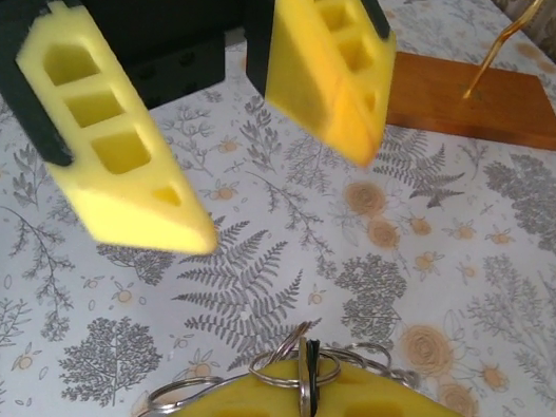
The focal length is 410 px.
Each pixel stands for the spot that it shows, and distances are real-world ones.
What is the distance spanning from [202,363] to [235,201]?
14.3 cm

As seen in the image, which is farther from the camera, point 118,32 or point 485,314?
point 485,314

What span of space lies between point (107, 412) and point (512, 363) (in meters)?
0.293

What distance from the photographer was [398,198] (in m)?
0.390

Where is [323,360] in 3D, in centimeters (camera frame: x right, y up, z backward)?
(1.0, -3.3, -8.7)

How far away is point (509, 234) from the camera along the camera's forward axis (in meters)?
0.378

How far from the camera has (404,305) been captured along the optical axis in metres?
0.324

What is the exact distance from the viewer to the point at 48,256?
1.049 feet

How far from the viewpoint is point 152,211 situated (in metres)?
0.095

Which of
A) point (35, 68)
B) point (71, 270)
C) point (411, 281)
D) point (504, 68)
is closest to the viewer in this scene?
point (35, 68)

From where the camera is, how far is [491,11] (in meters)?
0.650

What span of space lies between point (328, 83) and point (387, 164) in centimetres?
30.6

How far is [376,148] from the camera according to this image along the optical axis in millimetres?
122

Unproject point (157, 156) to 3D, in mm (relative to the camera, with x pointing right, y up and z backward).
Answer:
(-28, 12, -98)

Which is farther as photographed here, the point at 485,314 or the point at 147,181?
the point at 485,314

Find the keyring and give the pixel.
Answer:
(296, 371)

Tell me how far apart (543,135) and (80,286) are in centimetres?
48.5

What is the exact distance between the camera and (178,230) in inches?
3.82
